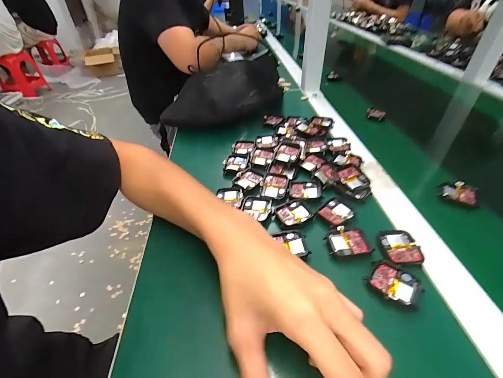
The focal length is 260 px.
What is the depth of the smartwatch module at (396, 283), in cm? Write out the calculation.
Edge pixels: (364, 277), (414, 304)
True span ≈ 5.4 cm
Span in pixels = √((414 - 364)² + (304 - 277)²) = 57 px
Distance = focal length × true span / span in pixels = 260 × 5.4 / 57 = 24.6 cm
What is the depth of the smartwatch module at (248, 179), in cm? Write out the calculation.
Edge pixels: (236, 174), (260, 185)
True span ≈ 3.8 cm
Span in pixels = √((260 - 236)² + (185 - 174)²) = 26 px
Distance = focal length × true span / span in pixels = 260 × 3.8 / 26 = 38.0 cm
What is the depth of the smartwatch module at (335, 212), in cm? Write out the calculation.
Edge pixels: (325, 203), (347, 221)
True span ≈ 3.5 cm
Span in pixels = √((347 - 325)² + (221 - 203)²) = 28 px
Distance = focal length × true span / span in pixels = 260 × 3.5 / 28 = 32.5 cm
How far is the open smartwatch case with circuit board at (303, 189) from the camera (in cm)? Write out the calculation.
Edge pixels: (288, 190), (321, 190)
True span ≈ 4.6 cm
Span in pixels = 321 - 288 = 33 px
Distance = focal length × true span / span in pixels = 260 × 4.6 / 33 = 36.2 cm
